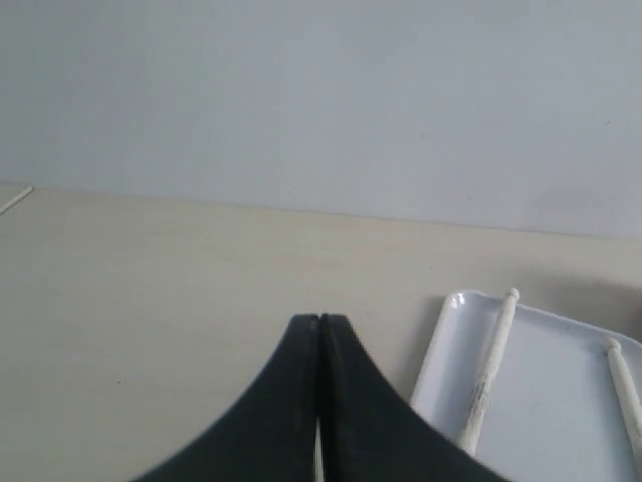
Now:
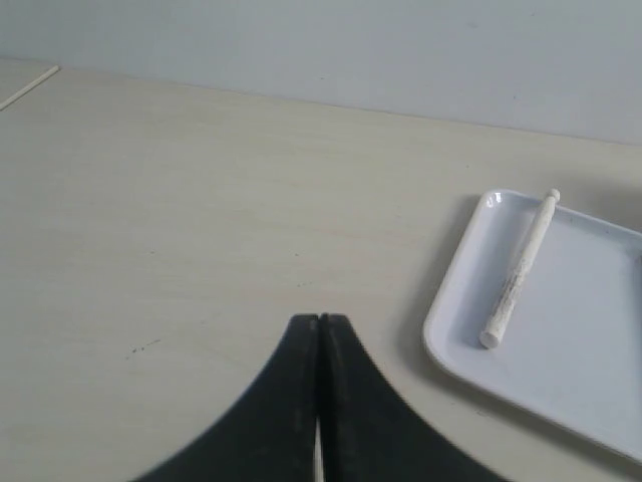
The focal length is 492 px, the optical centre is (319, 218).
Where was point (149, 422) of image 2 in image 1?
out of view
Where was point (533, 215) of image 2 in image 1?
[496, 315]
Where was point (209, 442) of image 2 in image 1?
on the gripper
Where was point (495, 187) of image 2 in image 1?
[458, 287]
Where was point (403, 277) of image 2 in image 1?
hidden
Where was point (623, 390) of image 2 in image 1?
out of view
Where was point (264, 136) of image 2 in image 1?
[234, 246]
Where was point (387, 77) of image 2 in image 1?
[350, 184]
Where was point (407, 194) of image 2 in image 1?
[375, 299]
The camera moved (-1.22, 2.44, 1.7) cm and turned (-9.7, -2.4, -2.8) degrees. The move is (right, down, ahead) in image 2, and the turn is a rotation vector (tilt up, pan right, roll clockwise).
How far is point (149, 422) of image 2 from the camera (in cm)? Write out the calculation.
In image 1: out of view, so can't triangulate
Depth by eye ~ 28.2 cm
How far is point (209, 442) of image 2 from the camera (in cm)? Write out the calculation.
In image 1: it moves with the camera, so can't triangulate
Depth by eye ~ 6.7 cm
